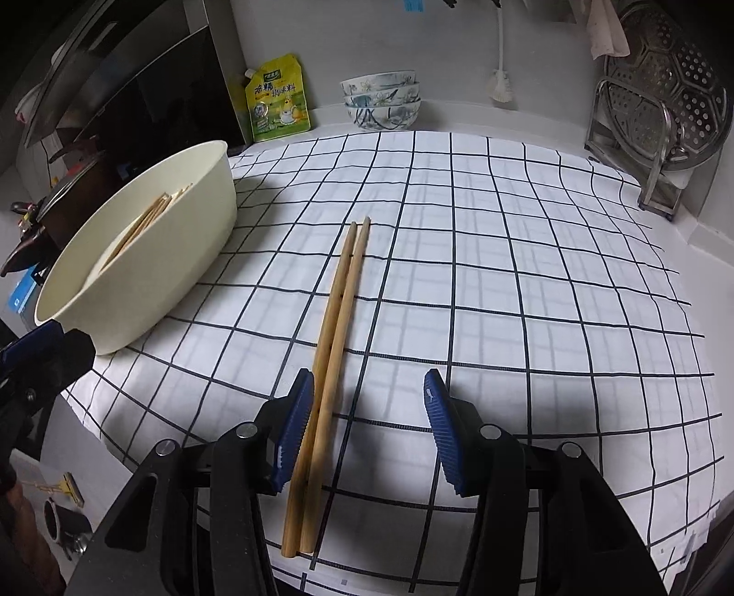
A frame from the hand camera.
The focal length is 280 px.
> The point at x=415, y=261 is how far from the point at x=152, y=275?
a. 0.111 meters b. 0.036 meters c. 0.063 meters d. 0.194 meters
d
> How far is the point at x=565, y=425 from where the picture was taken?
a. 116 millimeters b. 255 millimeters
a
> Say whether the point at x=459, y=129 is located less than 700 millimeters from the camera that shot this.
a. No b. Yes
b
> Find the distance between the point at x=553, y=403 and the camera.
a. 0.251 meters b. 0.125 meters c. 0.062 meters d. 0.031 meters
b
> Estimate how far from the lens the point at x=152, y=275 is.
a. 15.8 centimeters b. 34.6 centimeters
a
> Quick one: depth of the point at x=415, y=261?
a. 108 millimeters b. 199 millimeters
b
